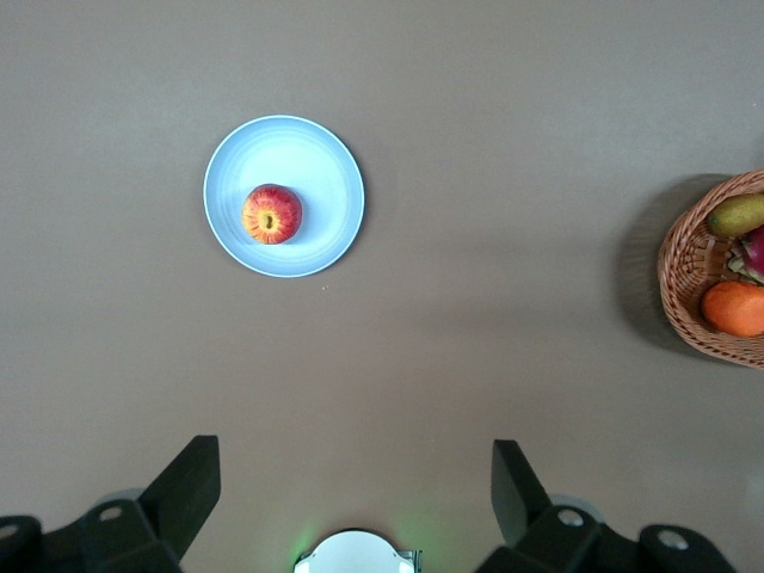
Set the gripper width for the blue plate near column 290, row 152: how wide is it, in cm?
The blue plate near column 290, row 152: about 19.6 cm.
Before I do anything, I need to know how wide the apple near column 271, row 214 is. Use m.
It measures about 0.068 m.
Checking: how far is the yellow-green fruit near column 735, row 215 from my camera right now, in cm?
56.0 cm, roughly.
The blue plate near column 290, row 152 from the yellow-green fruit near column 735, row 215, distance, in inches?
Roughly 21.7 in in a straight line.
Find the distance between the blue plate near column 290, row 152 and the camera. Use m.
The camera is 0.576 m from the blue plate near column 290, row 152.
